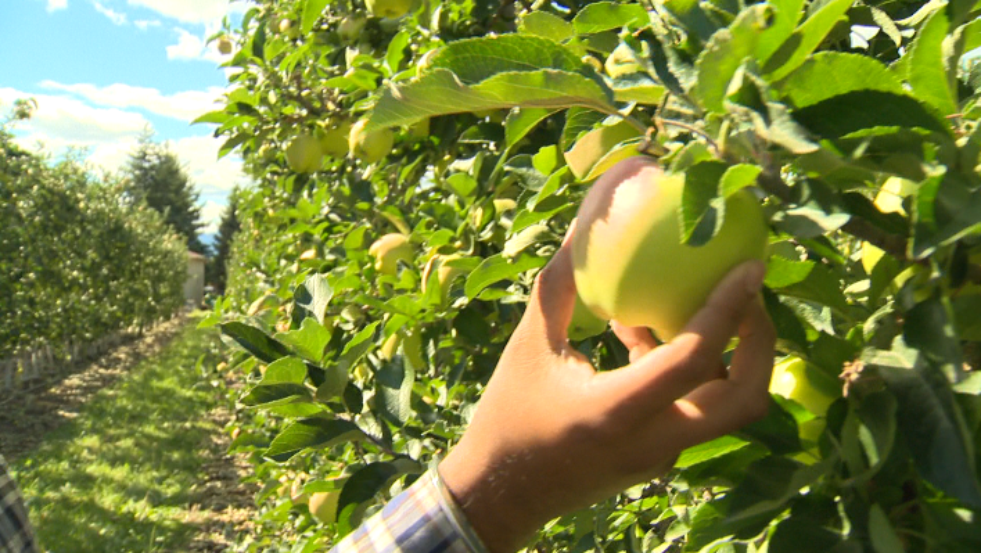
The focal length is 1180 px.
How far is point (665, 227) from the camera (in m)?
0.455
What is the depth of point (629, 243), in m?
0.461
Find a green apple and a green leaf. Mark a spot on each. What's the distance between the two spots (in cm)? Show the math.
Green apple: pixel (654, 250), depth ≈ 45.5 cm
Green leaf: pixel (488, 94), depth ≈ 47.4 cm
Gap in the image plane ≈ 9.0 cm
Depth gap = 47.4 - 45.5 = 1.9 cm
Distance = √(gap in the image plane² + depth gap²) = √(9.0² + 1.9²) = 9.2 cm
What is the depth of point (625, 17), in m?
0.564
